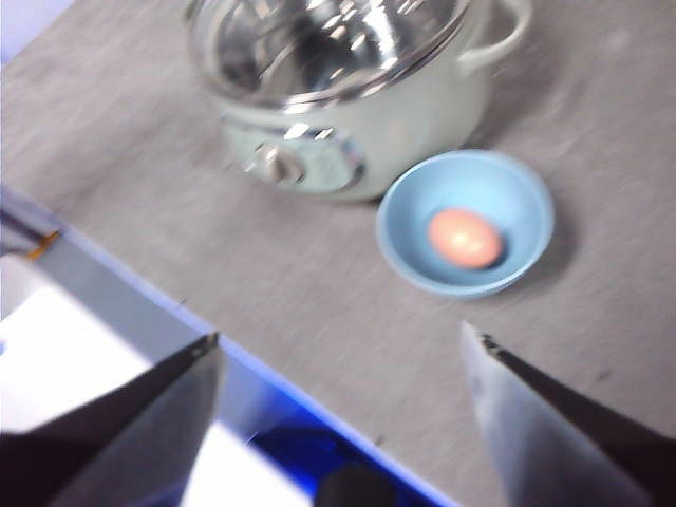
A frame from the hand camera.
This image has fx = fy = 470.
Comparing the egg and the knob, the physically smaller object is the knob.
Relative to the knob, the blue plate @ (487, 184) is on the right in the image.
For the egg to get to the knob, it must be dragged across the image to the left.
